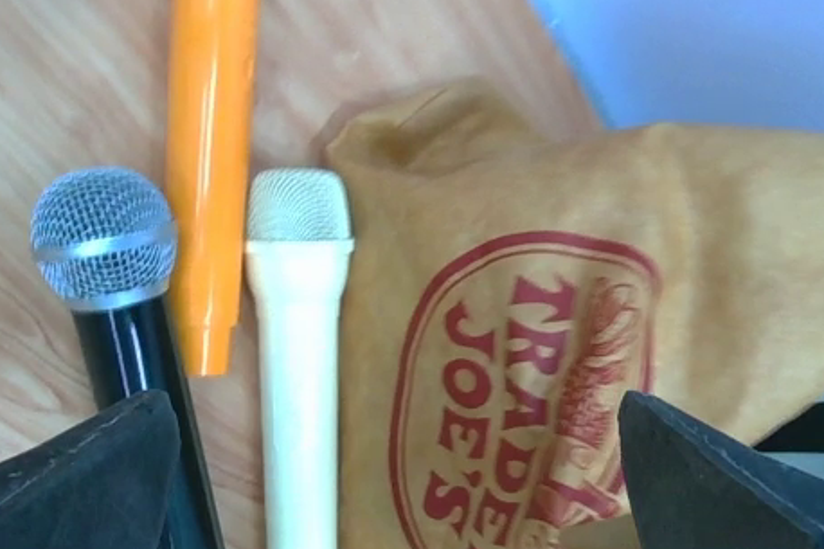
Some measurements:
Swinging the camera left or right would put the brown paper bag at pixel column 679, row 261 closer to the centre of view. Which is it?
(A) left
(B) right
(B) right
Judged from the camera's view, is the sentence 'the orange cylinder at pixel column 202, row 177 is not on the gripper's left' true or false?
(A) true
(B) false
(B) false
